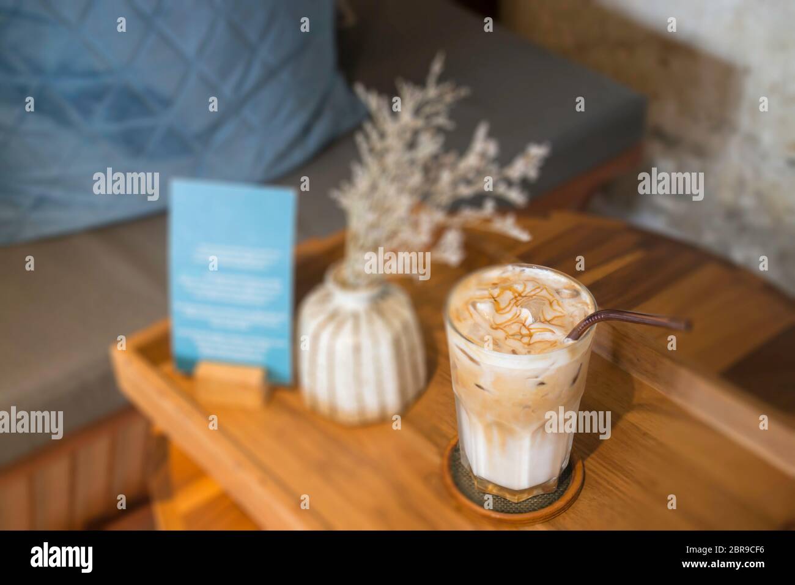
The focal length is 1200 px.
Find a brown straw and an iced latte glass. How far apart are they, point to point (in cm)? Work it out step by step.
Brown straw: pixel (630, 320), depth ≈ 70.5 cm
Iced latte glass: pixel (517, 372), depth ≈ 76.6 cm
Difference in the image plane ≈ 7.0 cm
Depth difference = 76.6 - 70.5 = 6.1 cm
Distance = √(difference in the image plane² + depth difference²) = √(7.0² + 6.1²) = 9.3 cm
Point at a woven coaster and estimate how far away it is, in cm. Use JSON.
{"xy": [508, 507], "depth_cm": 76.3}
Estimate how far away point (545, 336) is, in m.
0.75
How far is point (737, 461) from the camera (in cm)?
73.6
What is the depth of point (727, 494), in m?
0.72
